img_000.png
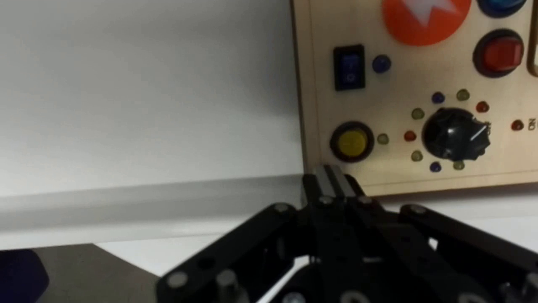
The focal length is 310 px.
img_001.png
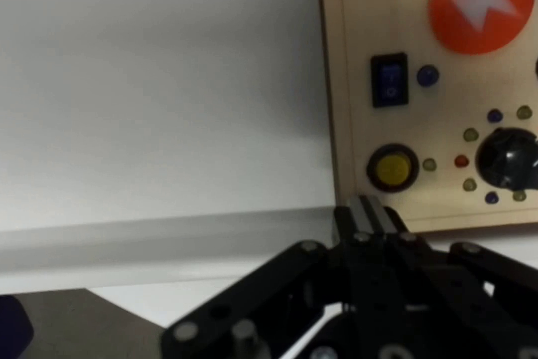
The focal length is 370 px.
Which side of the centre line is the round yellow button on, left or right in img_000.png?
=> Right
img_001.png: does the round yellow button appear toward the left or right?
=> Right
